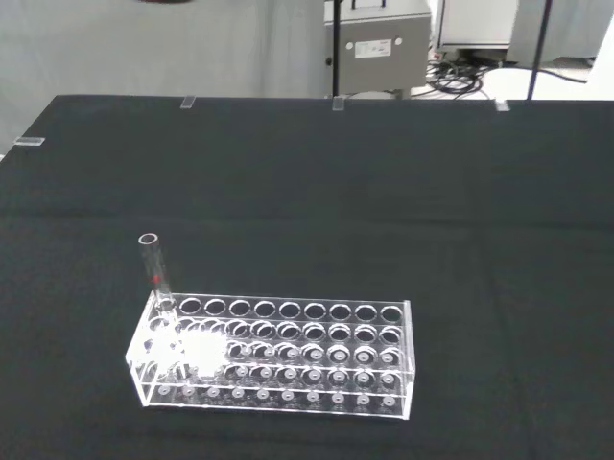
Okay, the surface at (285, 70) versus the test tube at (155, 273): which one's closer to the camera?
test tube at (155, 273)

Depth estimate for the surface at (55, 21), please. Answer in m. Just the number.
1.464

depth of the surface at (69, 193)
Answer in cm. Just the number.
81.9

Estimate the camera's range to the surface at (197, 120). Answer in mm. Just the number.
966

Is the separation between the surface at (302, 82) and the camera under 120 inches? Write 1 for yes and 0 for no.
1

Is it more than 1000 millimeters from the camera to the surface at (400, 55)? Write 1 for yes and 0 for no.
1

